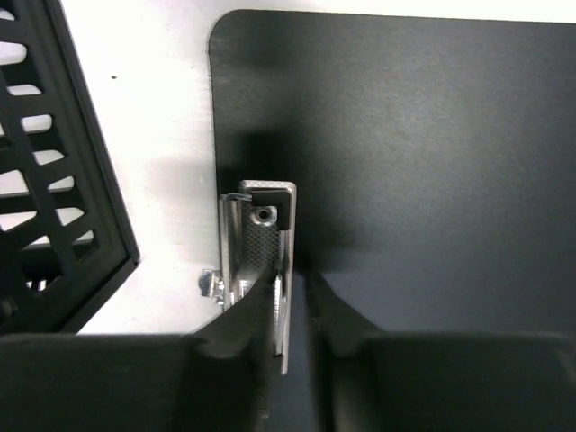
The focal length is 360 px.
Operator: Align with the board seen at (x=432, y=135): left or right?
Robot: right
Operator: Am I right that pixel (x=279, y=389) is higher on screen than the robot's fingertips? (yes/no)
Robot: no
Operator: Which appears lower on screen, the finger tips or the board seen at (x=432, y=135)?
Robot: the finger tips
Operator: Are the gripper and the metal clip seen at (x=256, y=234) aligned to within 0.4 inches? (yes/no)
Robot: no
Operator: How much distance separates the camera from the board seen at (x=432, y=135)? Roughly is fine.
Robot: 5 inches
